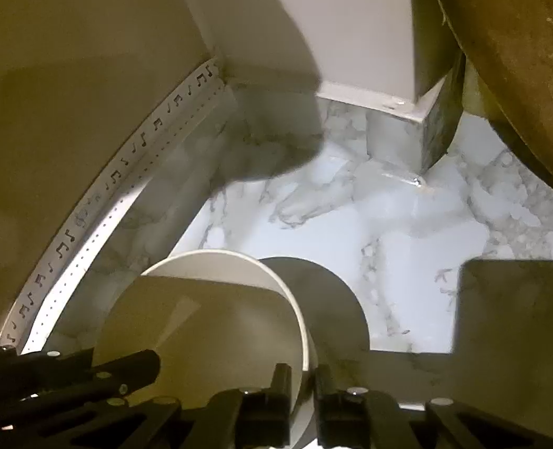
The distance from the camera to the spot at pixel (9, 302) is nineteen centimetres.
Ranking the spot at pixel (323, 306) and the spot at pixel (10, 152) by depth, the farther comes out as the spot at pixel (323, 306).
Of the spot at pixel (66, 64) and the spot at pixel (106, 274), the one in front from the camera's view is the spot at pixel (66, 64).
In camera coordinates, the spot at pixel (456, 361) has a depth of eighteen centimetres.
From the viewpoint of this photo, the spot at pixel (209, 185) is twenty-nine centimetres away.
